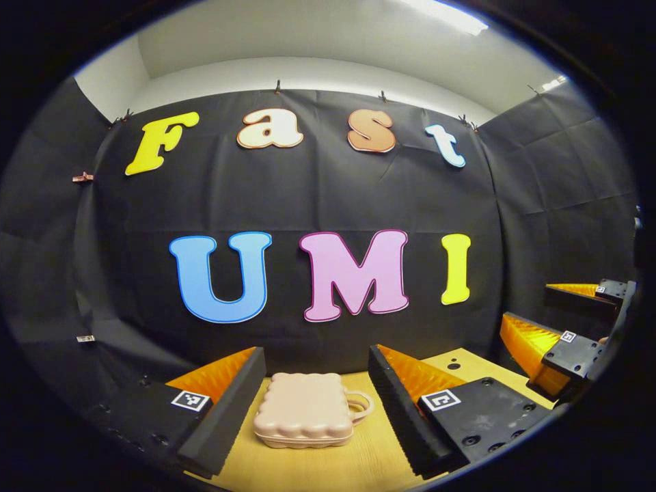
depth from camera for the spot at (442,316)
About 75.1 centimeters.
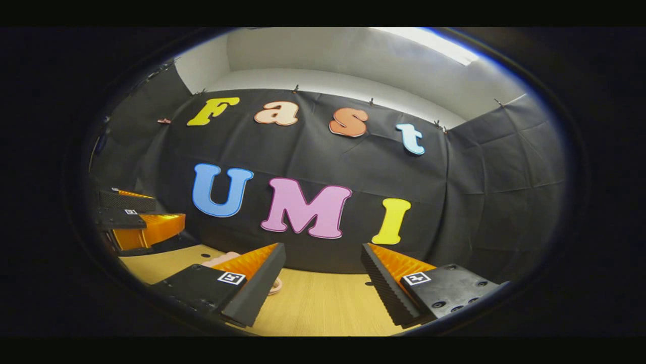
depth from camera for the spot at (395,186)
About 71.8 centimeters.
